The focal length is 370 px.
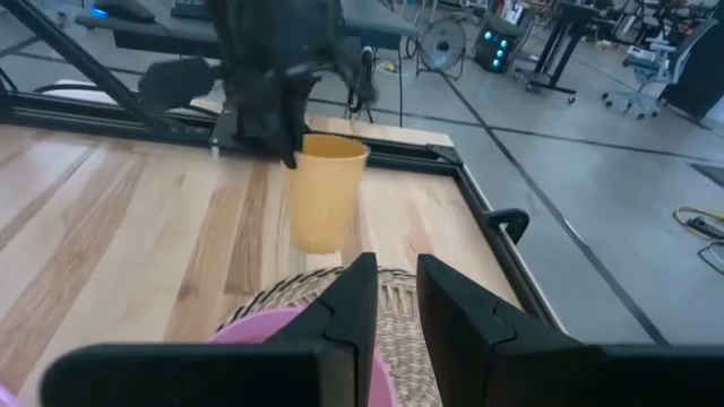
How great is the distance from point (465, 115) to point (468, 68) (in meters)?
1.545

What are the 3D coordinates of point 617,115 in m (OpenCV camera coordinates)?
(3.006, -1.062, 4.338)

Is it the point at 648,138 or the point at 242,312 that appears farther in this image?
the point at 648,138

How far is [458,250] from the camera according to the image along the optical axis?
0.517 meters

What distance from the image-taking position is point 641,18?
179.85 inches

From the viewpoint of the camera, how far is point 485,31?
14.226ft

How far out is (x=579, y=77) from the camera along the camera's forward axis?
502.1 cm

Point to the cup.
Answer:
[325, 193]

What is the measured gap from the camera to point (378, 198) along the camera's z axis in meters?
0.577

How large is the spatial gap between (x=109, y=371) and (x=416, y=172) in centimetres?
64.6

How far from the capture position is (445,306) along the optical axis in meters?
0.080

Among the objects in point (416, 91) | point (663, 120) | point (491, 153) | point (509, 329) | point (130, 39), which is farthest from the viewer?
point (663, 120)

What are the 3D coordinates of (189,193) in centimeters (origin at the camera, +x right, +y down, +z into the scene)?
(-23.1, -1.6, 49.1)

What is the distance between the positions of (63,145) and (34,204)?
131 millimetres

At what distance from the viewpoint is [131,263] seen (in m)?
0.387

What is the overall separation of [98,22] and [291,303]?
762mm

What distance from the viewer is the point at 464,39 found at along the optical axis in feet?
12.208

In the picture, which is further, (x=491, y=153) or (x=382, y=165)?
(x=491, y=153)
